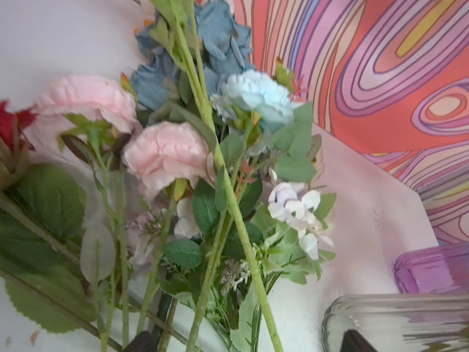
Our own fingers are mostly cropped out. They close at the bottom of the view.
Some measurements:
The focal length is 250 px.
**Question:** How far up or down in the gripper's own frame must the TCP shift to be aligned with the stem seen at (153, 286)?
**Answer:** Move 1.6 inches down.

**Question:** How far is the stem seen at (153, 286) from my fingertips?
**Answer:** 4.2 inches from the fingertips.

